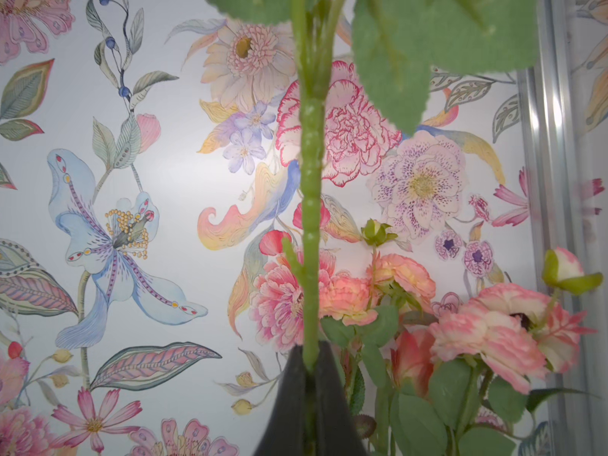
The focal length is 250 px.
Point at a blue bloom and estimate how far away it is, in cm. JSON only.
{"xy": [256, 121], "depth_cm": 32.4}
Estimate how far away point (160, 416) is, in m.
0.32
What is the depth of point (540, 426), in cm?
32.8
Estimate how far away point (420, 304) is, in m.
0.26
